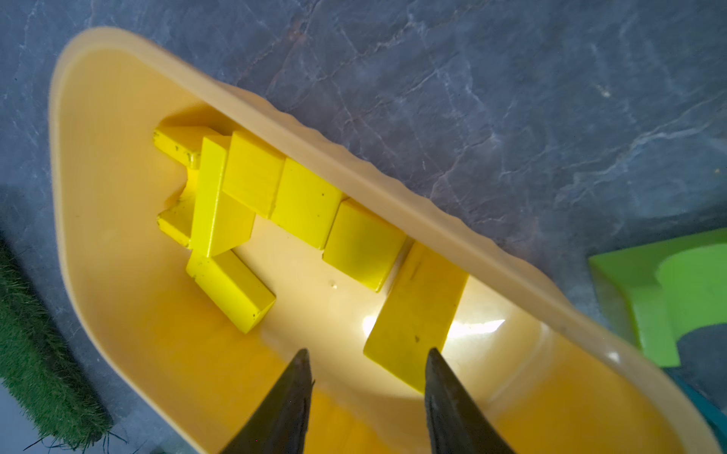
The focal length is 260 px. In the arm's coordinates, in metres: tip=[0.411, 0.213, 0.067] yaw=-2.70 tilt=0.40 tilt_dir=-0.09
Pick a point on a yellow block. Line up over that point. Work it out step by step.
Yellow block: at (415, 319)
Spot straight below the gripper: (378, 339)
Gap right in the image: about 0.014 m
Gap up in the image: about 0.008 m
Image right, in the arm's axes = (cos(yaw), sin(yaw)) = (cos(-2.70), sin(-2.70)) = (-0.904, -0.427)
Image up, in the arm's axes = (-sin(yaw), cos(yaw)) = (0.427, -0.904)
Move = gap right * image right + gap up * image up = 0.014 * (-0.904, -0.427) + 0.008 * (0.427, -0.904) = (-0.009, -0.013) m
New position = tip + move = (0.411, 0.213) + (-0.009, -0.013) = (0.402, 0.200) m
Distance to move = sqrt((-0.009)^2 + (-0.013)^2) = 0.016 m
Already lined up (within 0.02 m)? 0.016 < 0.02, so yes
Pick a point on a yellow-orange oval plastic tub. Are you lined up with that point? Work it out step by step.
Yellow-orange oval plastic tub: at (566, 390)
Spot straight below the gripper: (378, 339)
Gap right in the image: about 0.078 m
Gap up in the image: about -0.020 m
Image right, in the arm's axes = (cos(yaw), sin(yaw)) = (cos(-2.70), sin(-2.70)) = (-0.904, -0.427)
Image up, in the arm's axes = (-sin(yaw), cos(yaw)) = (0.427, -0.904)
Move = gap right * image right + gap up * image up = 0.078 * (-0.904, -0.427) + (-0.020) * (0.427, -0.904) = (-0.079, -0.015) m
New position = tip + move = (0.411, 0.213) + (-0.079, -0.015) = (0.332, 0.198) m
Distance to move = sqrt((-0.079)^2 + (-0.015)^2) = 0.080 m
Lined up (within 0.02 m)? 0.080 >= 0.02, so no
